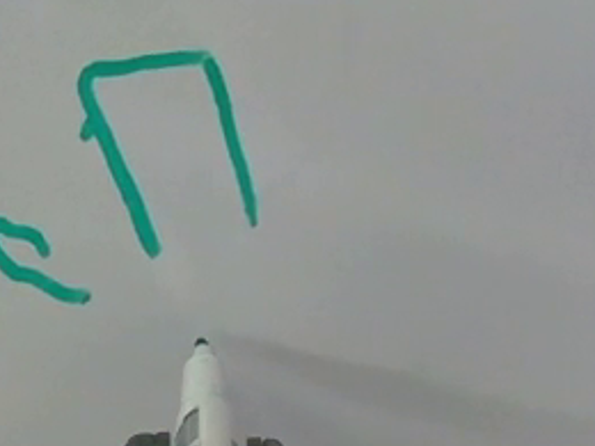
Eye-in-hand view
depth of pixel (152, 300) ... 195 mm
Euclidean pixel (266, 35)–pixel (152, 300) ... 55 mm
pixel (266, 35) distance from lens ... 186 mm
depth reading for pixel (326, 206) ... 196 mm
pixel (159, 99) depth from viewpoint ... 185 mm
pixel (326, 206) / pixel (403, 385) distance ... 43 mm
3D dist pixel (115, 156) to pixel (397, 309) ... 65 mm
